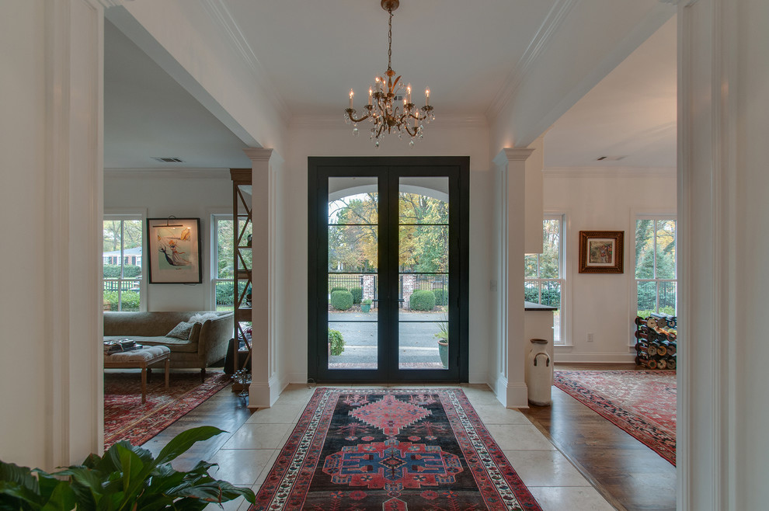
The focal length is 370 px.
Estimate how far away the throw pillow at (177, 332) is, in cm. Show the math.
Opposite edges: (166, 333), (189, 337)
Actual span ≈ 29.3 cm
Apparent span = √((189 − 166)² + (337 − 333)²) = 23 px
Distance = focal length × actual span ÷ apparent span = 370 × 29.3 ÷ 23 = 471.3 cm
